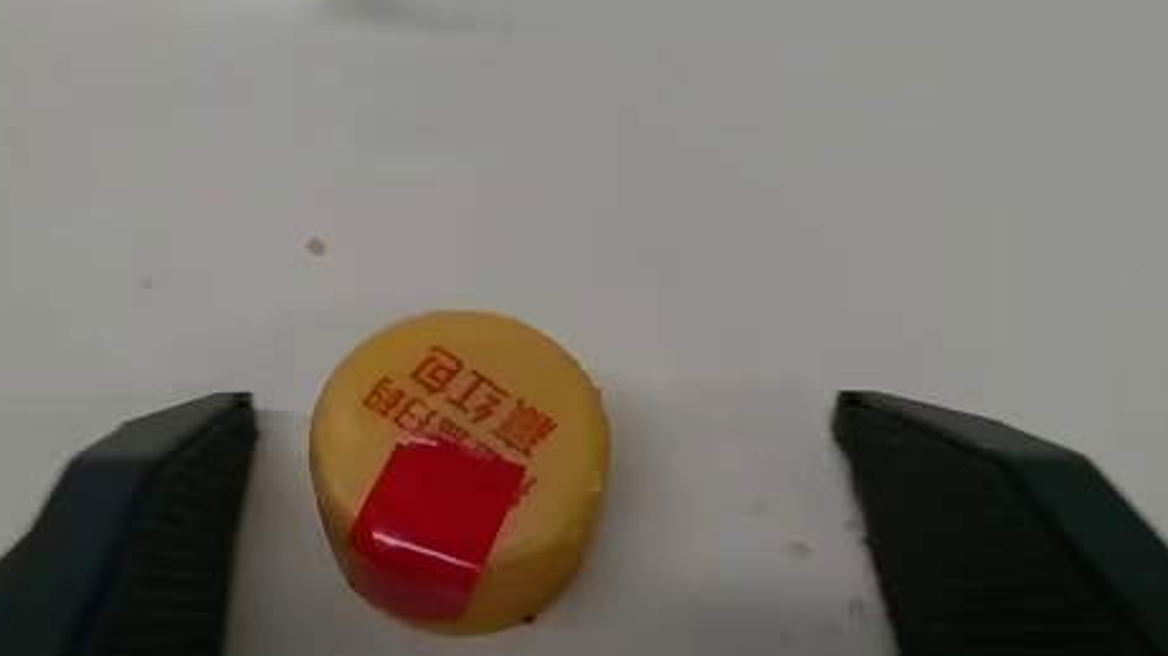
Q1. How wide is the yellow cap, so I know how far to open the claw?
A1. Probably around 1.1 inches.

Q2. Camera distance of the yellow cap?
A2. Roughly 3.5 inches from the viewpoint.

